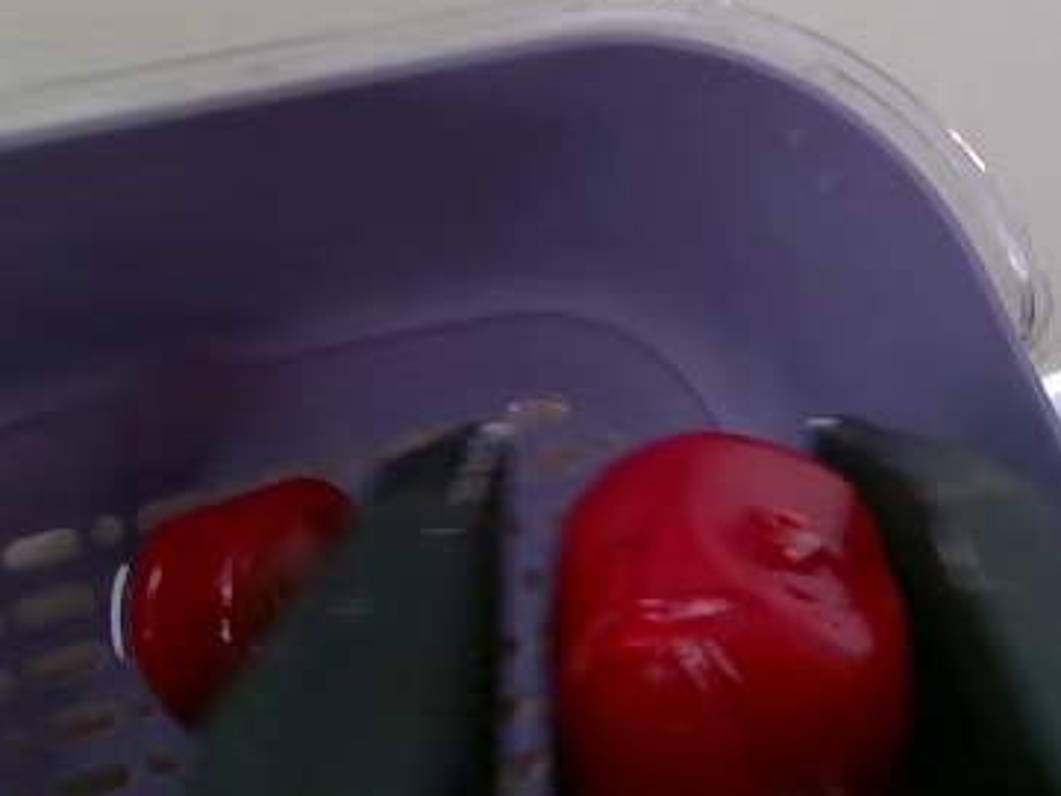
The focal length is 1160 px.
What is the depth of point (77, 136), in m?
0.113
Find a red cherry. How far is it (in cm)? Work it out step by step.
Location: (733, 679)
Edges: (556, 674), (909, 674)
Size in the image = 909 - 556 = 353 px
Real size: about 2.2 cm
Distance from the camera = focal length * real size / size in the image = 1160 * 2.2 / 353 = 7.2 cm
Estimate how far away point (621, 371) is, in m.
0.174
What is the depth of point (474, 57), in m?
0.125
